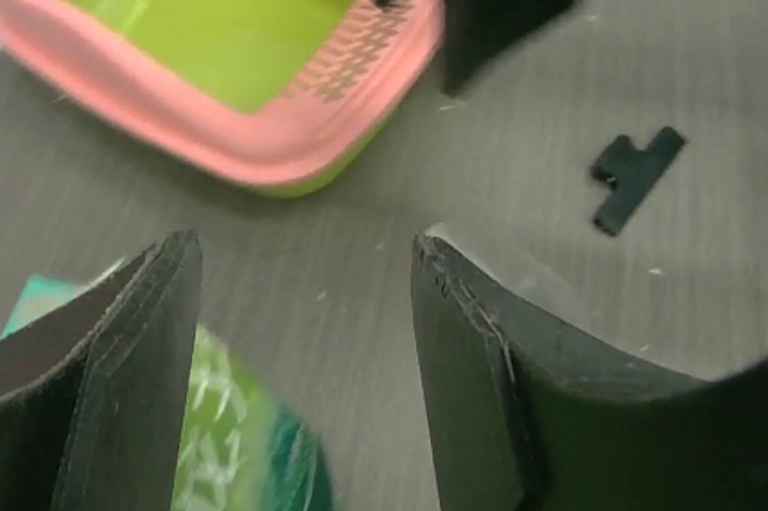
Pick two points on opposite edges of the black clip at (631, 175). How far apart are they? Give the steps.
Physical span: about 4.3 cm
Endpoints: (601, 152), (650, 189)
Apparent span = sqrt((650 - 601)^2 + (189 - 152)^2) = 61 px
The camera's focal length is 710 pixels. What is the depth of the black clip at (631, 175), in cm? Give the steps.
Depth = focal length * physical span / apparent span = 710 * 4.3 / 61 = 50.0 cm
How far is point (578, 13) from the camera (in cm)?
61.1
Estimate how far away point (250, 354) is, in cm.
50.1
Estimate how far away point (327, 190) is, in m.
0.557
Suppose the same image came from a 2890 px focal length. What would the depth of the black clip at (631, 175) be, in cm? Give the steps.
Depth = focal length * physical span / apparent span = 2890 * 4.3 / 61 = 203.7 cm
